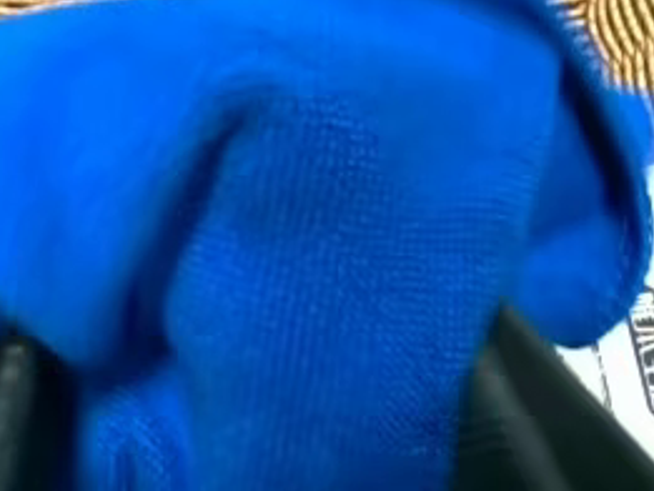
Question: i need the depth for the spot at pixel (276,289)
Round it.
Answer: 9 cm

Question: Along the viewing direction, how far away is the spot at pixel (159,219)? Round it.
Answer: 8 cm

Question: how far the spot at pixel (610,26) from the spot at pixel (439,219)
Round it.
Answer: 24 cm

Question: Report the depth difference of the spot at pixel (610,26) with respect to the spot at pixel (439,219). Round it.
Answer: 21 cm

